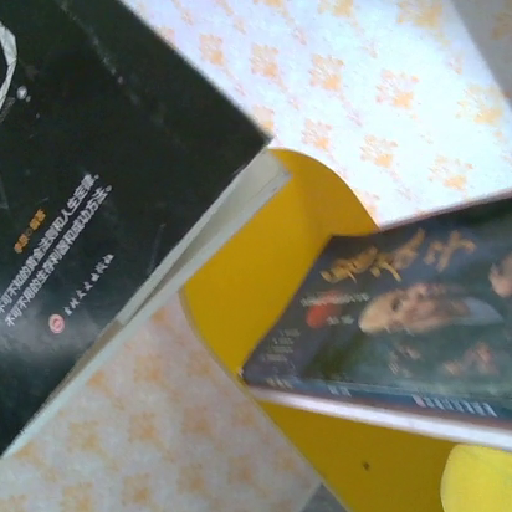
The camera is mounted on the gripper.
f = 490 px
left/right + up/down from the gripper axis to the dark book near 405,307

right by 0.118 meters; down by 0.061 meters

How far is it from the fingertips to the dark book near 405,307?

about 0.221 meters

